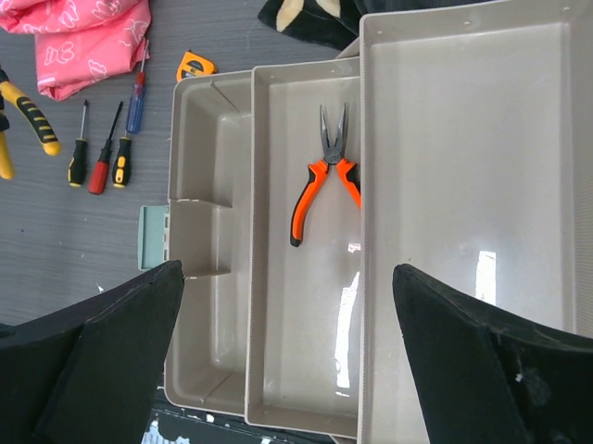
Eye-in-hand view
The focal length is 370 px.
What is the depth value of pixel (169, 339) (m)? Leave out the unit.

0.134

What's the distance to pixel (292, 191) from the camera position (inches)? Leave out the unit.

16.3

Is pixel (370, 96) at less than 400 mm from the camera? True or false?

true

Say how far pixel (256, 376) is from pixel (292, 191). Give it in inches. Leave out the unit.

8.2

